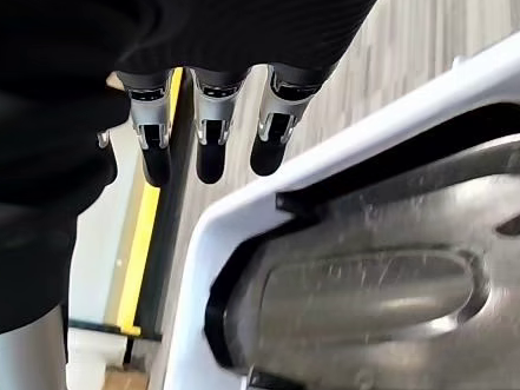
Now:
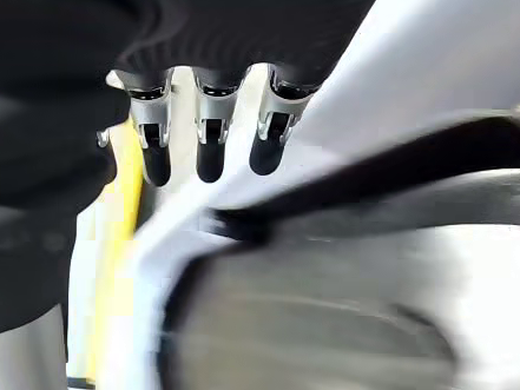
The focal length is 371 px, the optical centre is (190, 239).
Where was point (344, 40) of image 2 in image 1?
on the gripper
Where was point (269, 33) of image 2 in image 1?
on the gripper
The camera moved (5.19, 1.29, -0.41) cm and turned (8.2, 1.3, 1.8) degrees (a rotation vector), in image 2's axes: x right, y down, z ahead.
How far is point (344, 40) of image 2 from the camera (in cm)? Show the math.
Match in image 1: it moves with the camera, so can't triangulate
Depth by eye ≈ 8.2 cm
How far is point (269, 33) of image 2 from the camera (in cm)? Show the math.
Match in image 1: it moves with the camera, so can't triangulate
Depth by eye ≈ 7.3 cm
